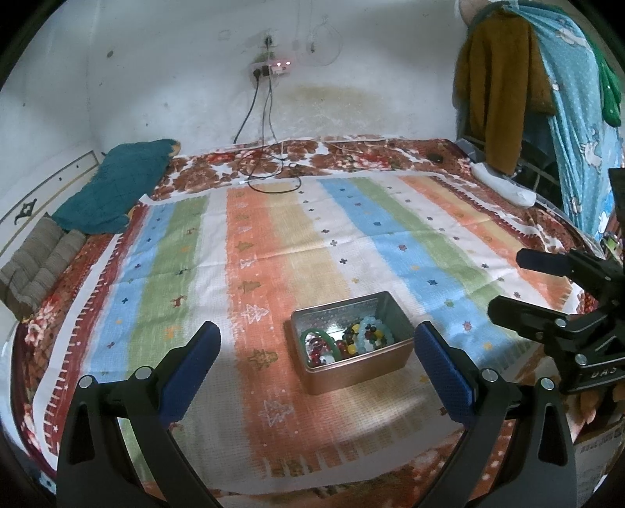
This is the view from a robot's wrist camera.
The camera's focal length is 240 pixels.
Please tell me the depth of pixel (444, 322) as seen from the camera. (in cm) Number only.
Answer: 34.7
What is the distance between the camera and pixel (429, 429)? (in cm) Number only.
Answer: 20.7
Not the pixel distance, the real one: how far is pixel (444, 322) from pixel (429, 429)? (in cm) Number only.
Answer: 18.7
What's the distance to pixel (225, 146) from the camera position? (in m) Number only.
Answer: 0.999
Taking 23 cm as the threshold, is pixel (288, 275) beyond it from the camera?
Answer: yes
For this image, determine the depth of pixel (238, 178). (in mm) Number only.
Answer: 821
